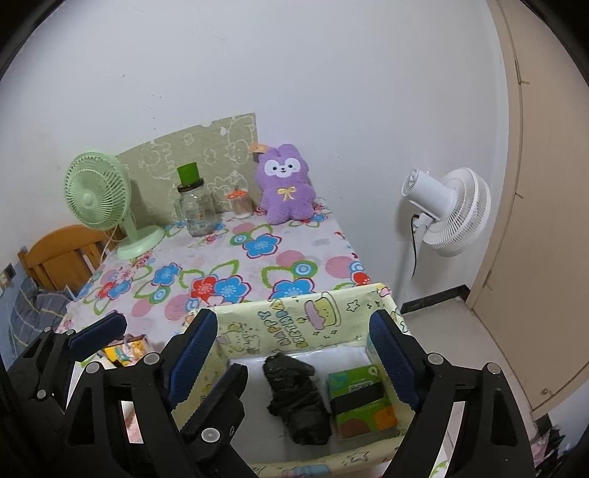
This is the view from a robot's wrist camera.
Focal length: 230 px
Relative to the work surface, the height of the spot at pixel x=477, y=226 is 0.0 centimetres.
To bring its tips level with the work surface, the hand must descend 14.6 centimetres.
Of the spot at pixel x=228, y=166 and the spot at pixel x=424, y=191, the spot at pixel x=228, y=166 is higher.
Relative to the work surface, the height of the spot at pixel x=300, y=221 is 0.0 centimetres.
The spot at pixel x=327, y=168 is 8.3 centimetres above the work surface.
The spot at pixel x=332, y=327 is 5.6 centimetres above the work surface.
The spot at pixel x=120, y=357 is 3.9 centimetres above the work surface.
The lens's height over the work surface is 24.8 centimetres.
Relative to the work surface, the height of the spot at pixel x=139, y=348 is 4.6 centimetres.
